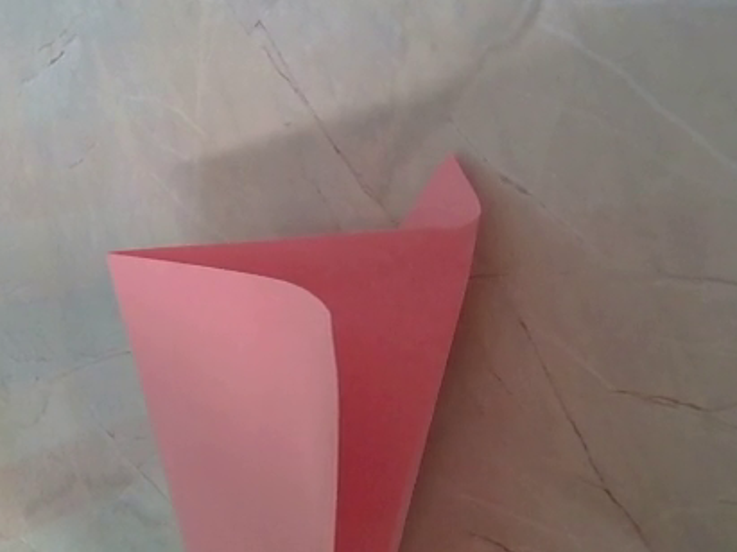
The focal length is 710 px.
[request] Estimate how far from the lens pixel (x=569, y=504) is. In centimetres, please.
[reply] It's about 10.8 cm away.
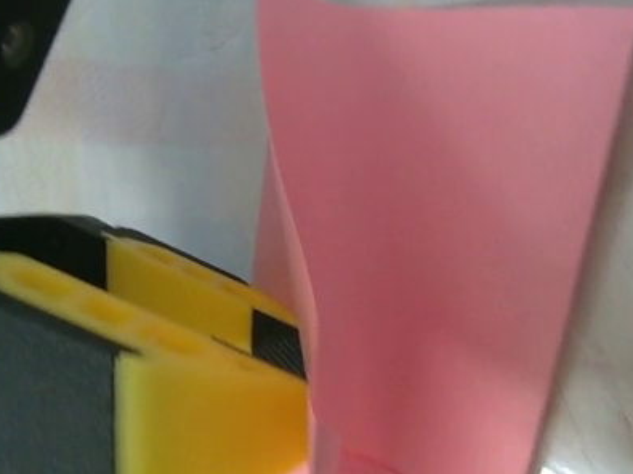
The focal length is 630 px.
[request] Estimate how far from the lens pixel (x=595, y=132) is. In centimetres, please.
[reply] It's about 9.9 cm away.
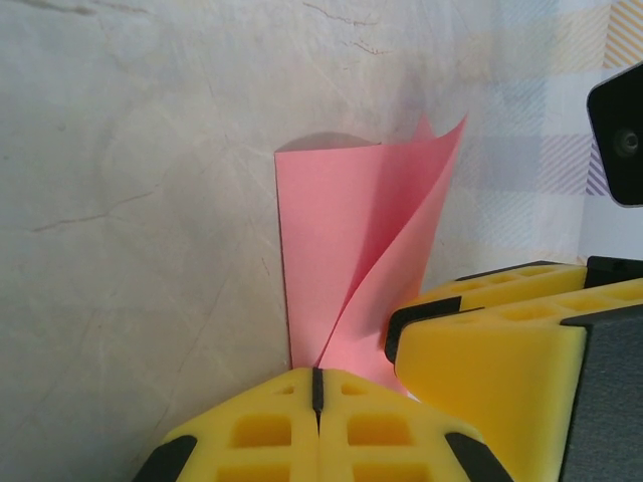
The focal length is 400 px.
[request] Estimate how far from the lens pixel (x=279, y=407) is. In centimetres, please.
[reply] It's about 7.2 cm away.
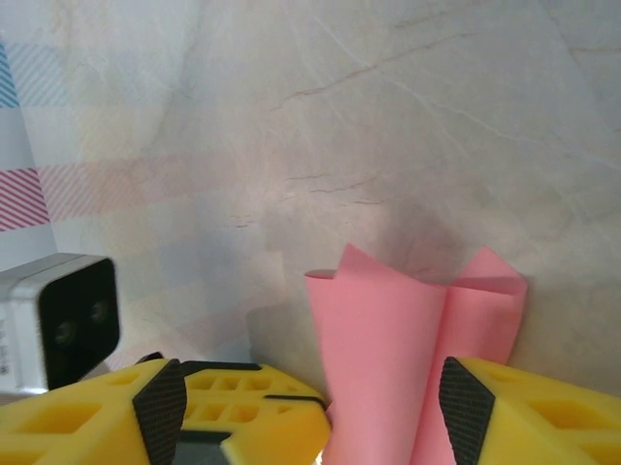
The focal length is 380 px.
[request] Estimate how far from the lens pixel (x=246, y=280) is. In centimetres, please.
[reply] It's about 17.6 cm away.
